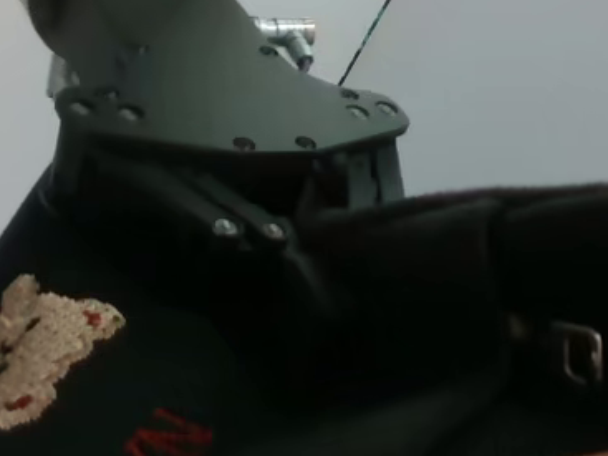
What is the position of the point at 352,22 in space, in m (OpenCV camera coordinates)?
(0.043, -0.183, 0.893)

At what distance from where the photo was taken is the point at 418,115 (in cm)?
89.9

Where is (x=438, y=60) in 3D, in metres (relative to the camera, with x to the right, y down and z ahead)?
(0.119, -0.148, 0.886)

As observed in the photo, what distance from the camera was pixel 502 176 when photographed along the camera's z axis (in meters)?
0.87

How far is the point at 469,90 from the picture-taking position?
876mm

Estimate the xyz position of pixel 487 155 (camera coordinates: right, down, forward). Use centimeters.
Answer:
(16.1, -6.4, 87.5)

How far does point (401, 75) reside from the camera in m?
0.90

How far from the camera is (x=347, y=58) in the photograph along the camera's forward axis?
0.90 meters

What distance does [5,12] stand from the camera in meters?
0.82

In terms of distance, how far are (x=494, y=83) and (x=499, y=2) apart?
0.07 meters

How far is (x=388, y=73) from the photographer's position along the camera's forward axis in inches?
35.42

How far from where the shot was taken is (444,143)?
892mm

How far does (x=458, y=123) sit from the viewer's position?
886 millimetres
